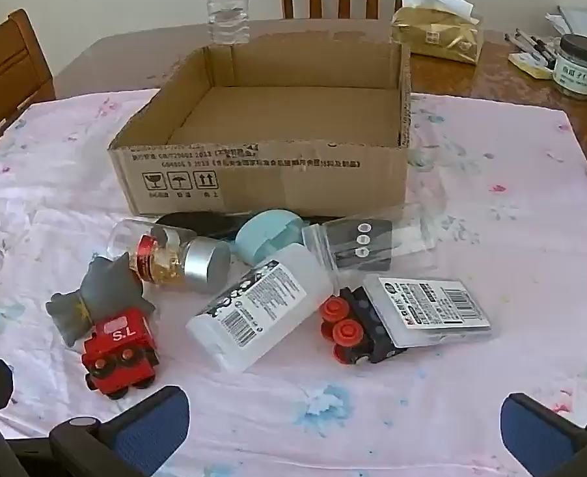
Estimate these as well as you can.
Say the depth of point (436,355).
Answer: roughly 12.2 in
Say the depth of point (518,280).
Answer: roughly 13.7 in
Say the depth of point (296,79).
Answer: roughly 22.7 in
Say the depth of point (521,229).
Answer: roughly 15.3 in
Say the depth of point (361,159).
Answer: roughly 14.2 in
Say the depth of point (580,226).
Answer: roughly 15.2 in
